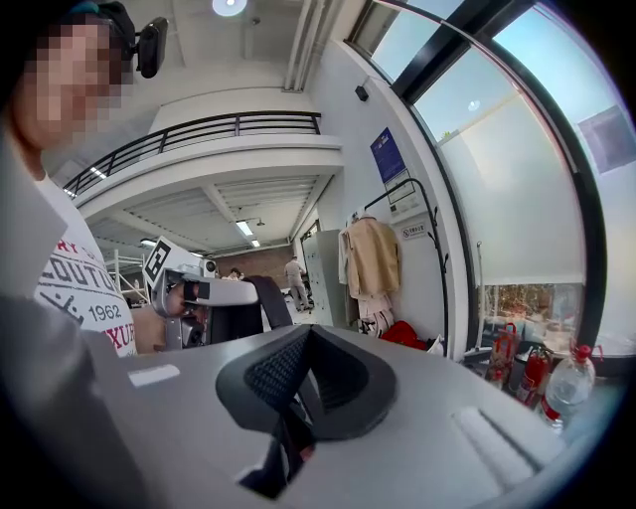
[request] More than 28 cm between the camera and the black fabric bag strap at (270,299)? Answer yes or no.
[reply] no
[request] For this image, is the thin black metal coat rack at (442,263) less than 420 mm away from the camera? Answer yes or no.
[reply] no
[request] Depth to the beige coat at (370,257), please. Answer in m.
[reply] approximately 1.329 m
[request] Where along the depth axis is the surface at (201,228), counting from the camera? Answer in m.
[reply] approximately 3.617 m
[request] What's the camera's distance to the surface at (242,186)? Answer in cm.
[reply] approximately 240.9 cm
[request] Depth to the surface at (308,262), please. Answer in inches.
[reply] approximately 111.8 in
